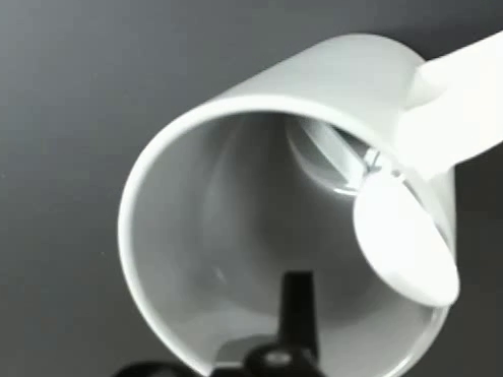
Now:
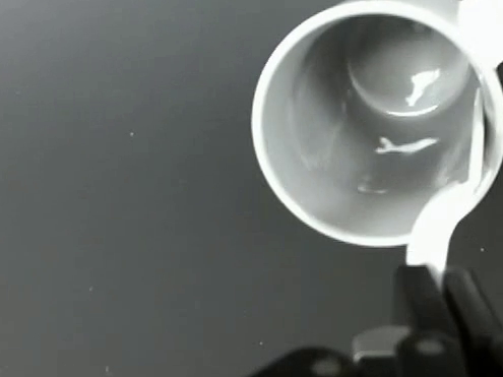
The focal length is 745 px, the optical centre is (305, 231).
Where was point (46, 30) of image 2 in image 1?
[38, 107]
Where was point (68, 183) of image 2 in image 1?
[60, 281]
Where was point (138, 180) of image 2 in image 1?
hidden
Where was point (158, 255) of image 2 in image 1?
hidden
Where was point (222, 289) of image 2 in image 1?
out of view
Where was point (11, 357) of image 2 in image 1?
out of view
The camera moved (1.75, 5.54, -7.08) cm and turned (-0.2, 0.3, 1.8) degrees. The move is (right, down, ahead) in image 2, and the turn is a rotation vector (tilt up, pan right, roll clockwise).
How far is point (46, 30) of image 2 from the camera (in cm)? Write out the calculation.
In image 1: (38, 107)
Lens distortion: small
Corrected for the turn = (38, 107) rotated by (0.2, -0.3, -1.8) degrees = (30, 113)
Shift in y = 113 − 30 = 83 px
Pixels from centre = 113 − 231 = -118 px
Depth = (focal length × move down − pixels from centre × move ahead) / shift = (745 × 5.54 − (-118) × (-7.08)) / 83 = (4127.3 − 835.44) / 83 = 3291.86 / 83 = 39.7 cm
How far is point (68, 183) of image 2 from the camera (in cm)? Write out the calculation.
In image 1: (60, 281)
Lens distortion: small
Corrected for the turn = (60, 281) rotated by (0.2, -0.3, -1.8) degrees = (57, 286)
Shift in y = 286 − 183 = 103 px
Pixels from centre = 286 − 231 = 55 px
Depth = (focal length × move down − pixels from centre × move ahead) / shift = (745 × 5.54 − 55 × (-7.08)) / 103 = (4127.3 − (-389.4)) / 103 = 4516.7 / 103 = 43.9 cm
